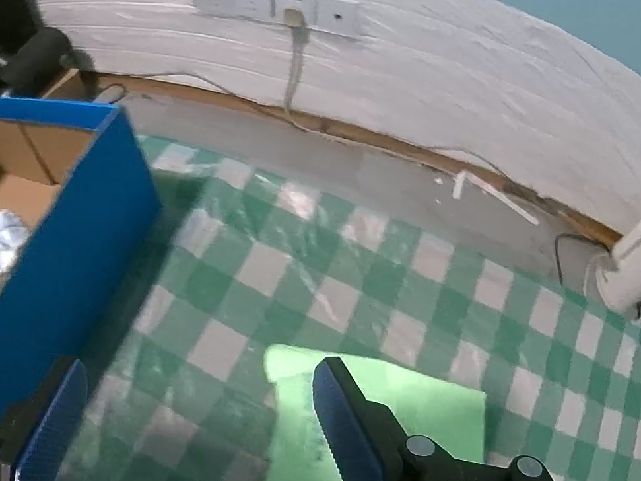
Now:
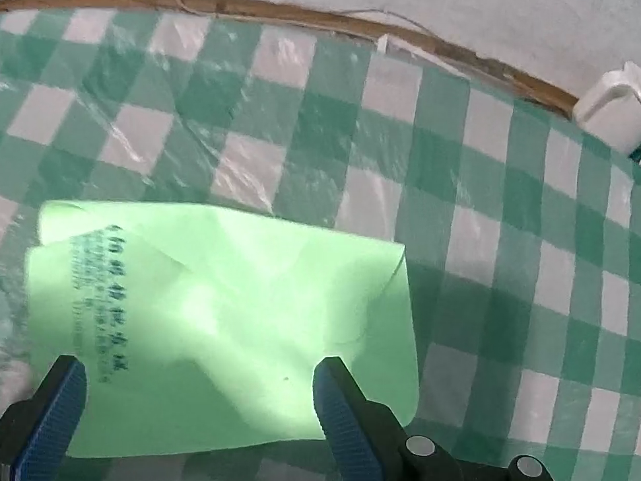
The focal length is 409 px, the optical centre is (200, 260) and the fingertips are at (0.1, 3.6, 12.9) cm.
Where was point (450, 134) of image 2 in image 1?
[522, 319]
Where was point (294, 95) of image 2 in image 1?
[435, 287]
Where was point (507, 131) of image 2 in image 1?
[557, 316]
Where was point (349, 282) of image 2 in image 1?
[453, 414]
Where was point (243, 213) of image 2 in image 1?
[399, 367]
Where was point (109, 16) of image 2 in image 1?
[316, 197]
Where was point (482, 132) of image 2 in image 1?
[541, 317]
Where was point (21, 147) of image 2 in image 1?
[248, 294]
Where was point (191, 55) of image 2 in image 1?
[374, 247]
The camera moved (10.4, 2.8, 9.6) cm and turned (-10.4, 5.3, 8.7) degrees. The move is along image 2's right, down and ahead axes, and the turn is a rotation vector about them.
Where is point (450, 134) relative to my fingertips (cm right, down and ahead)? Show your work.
Same point in image 1: (522, 319)
Lens distortion: too large to triangulate
Depth ≈ 17.8 cm
Right of the camera ≈ 13.1 cm
Down from the camera ≈ -6.6 cm
From the fingertips = (right, down, depth) - fingertips = (13.1, -6.6, 17.8) - (0.1, 3.6, 12.9) = (13.0, -10.2, 4.9) cm
Between the fingers? no
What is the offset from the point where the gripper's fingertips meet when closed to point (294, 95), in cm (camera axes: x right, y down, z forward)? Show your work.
Same point in image 1: (435, 287)
Lens distortion: too large to triangulate
Depth ≈ 19.2 cm
Right of the camera ≈ 4.8 cm
Down from the camera ≈ -8.4 cm
From the fingertips = (right, down, depth) - fingertips = (4.8, -8.4, 19.2) - (0.1, 3.6, 12.9) = (4.7, -12.0, 6.3) cm
Between the fingers? no
